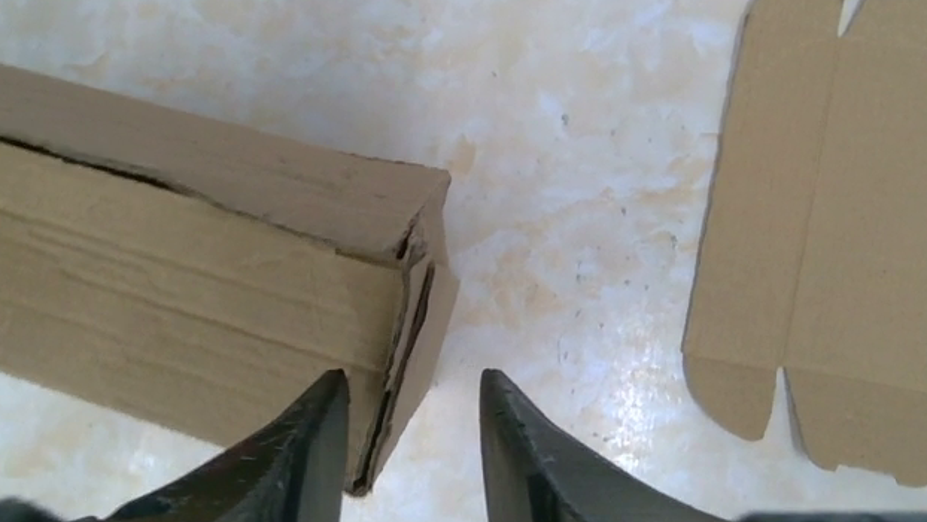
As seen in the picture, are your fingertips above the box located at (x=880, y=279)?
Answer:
No.
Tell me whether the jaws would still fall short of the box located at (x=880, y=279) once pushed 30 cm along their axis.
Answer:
No.
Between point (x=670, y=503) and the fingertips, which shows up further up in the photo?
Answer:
The fingertips.
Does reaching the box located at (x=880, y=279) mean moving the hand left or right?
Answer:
Right.
